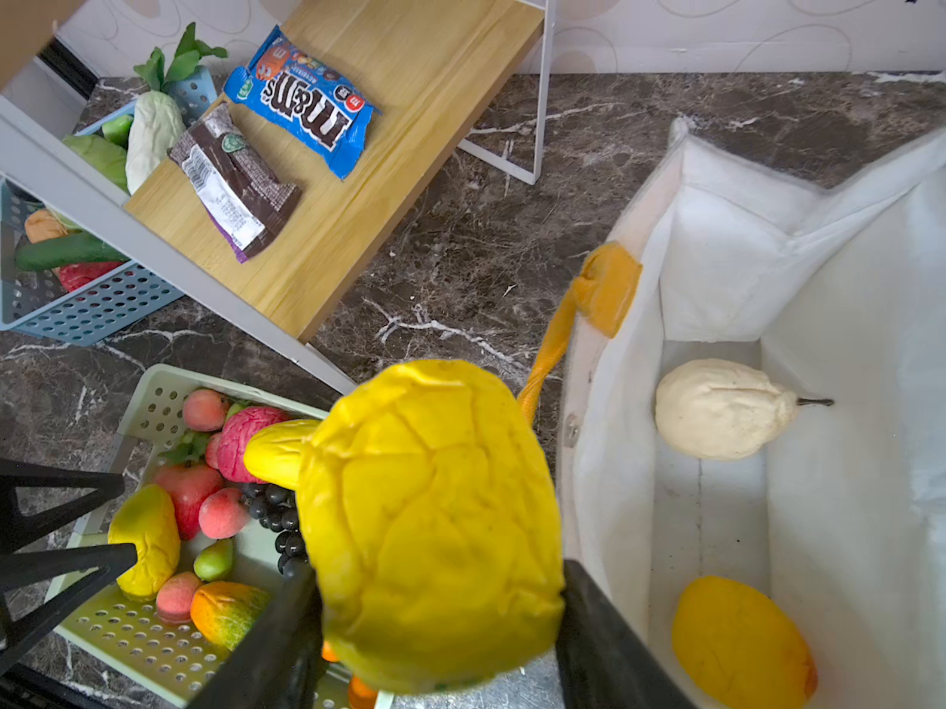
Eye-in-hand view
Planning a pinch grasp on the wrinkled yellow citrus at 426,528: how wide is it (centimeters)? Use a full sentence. The wrinkled yellow citrus at 426,528 measures 5.1 centimeters across.
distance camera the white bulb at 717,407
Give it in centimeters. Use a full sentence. The camera sees the white bulb at 717,407 at a depth of 28.2 centimeters.
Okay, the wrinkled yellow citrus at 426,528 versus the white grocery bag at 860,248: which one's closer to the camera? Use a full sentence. The wrinkled yellow citrus at 426,528 and the white grocery bag at 860,248 differ in depth, and the closer of them is the wrinkled yellow citrus.
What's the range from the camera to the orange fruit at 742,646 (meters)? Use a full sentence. Looking through the camera, the orange fruit at 742,646 is about 0.245 meters away.
